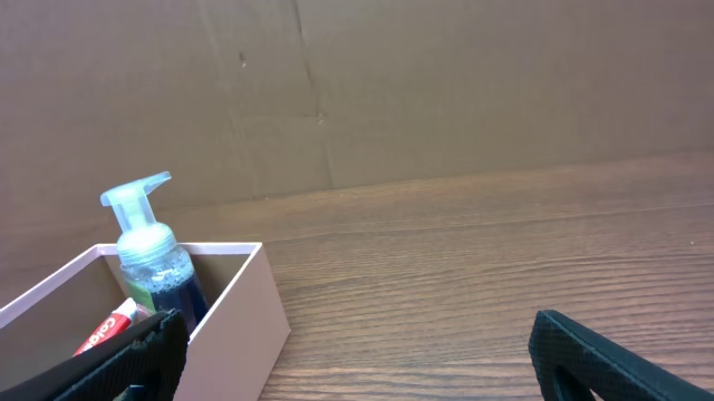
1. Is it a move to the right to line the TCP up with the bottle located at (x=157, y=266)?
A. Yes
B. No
B
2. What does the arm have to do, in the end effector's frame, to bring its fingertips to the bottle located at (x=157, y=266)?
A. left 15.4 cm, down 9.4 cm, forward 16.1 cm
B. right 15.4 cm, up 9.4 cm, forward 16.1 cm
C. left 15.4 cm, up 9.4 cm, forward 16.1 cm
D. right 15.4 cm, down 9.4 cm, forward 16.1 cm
A
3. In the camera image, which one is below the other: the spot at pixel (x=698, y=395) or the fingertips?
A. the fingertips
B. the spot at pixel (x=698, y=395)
B
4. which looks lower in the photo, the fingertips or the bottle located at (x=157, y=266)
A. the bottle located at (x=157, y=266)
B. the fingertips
B
